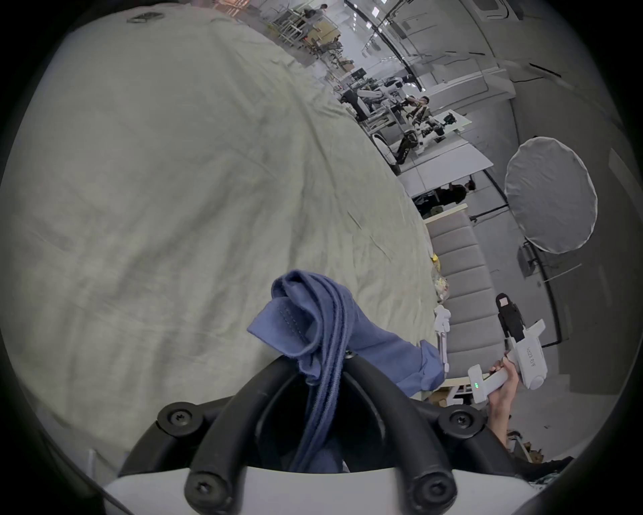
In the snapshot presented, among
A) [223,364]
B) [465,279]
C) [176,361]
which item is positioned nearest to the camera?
[176,361]

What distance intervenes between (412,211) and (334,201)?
0.94 metres

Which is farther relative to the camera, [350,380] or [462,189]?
[462,189]

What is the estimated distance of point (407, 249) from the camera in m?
0.67

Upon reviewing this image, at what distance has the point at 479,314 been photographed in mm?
811

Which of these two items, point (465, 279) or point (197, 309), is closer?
point (197, 309)

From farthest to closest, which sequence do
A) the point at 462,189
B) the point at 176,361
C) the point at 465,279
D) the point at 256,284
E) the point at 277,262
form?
the point at 462,189 > the point at 465,279 > the point at 277,262 > the point at 256,284 > the point at 176,361

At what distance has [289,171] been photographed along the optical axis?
267 millimetres

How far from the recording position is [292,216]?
24.5 centimetres

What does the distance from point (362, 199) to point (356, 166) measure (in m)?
0.13

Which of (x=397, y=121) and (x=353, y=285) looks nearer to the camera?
(x=353, y=285)

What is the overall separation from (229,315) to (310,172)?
267 mm

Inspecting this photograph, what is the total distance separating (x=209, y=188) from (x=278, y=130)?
7.62 inches

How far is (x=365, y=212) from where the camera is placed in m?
0.45

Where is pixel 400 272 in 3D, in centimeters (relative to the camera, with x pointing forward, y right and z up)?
(53.6, 23.5, -4.3)

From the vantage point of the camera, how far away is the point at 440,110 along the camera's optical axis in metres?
3.71

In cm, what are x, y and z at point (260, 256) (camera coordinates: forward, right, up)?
(19.2, -6.3, 0.2)

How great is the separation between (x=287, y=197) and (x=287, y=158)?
0.265ft

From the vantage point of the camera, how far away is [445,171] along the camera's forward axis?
8.145ft

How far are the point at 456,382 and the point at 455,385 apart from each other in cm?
1.6

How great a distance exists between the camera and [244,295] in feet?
0.54

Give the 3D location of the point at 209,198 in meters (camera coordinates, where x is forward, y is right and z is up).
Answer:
(0.161, -0.110, 0.059)

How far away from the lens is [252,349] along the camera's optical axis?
15.3 cm
